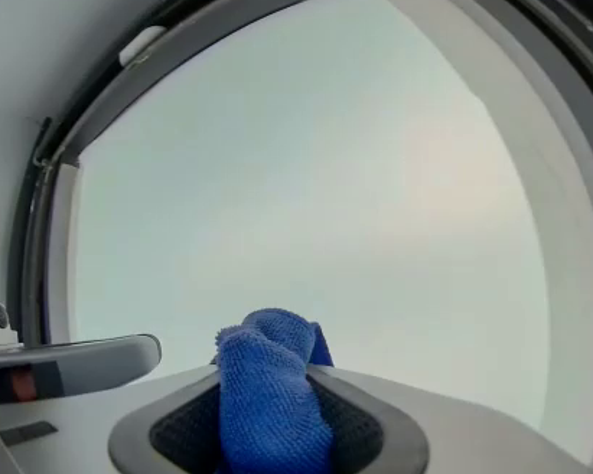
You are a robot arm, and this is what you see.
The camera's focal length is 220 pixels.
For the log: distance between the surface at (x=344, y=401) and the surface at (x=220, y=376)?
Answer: 0.049 m
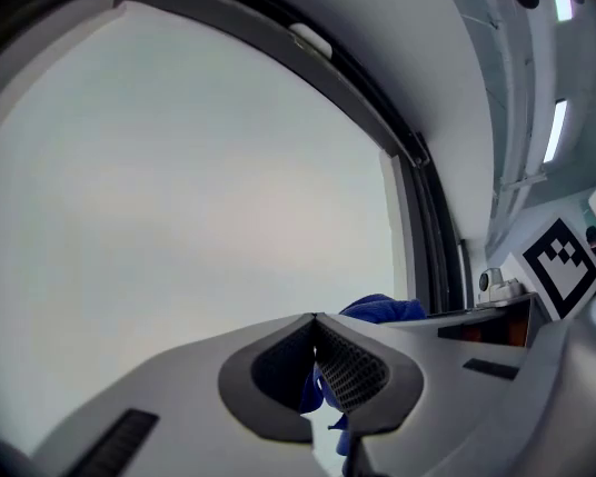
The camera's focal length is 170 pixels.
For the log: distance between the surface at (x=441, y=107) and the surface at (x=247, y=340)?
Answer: 0.646 m
